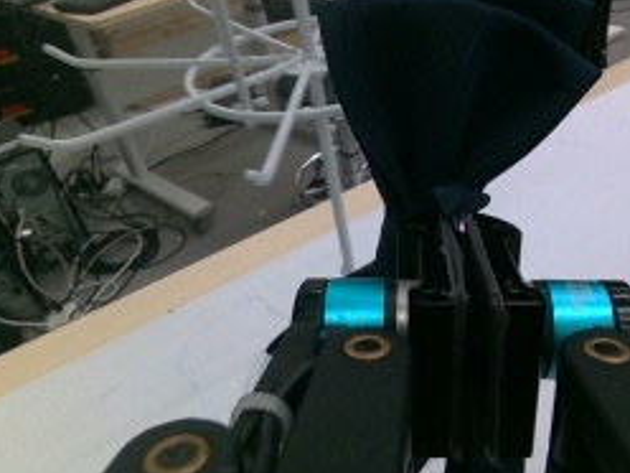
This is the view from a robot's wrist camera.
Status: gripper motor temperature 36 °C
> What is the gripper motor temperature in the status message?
36 °C
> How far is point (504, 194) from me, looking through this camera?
0.47 m
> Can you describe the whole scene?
In the foreground, a black gripper with blue cylindrical parts holds a bunched dark cloth over a white tabletop with a light wood-coloured edge. A white rack with several arms stands behind it. Beyond the table, there is a grey floor with tangled cables, a desk leg and what looks like computer equipment.
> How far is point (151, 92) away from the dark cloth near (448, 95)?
1.86 m
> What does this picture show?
A black robot gripper with bright blue parts is pinching a piece of dark fabric above a white table, with a white rack behind it.
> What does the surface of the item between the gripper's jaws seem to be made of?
It seems to be made of soft woven fabric.
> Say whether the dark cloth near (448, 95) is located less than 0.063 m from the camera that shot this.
no
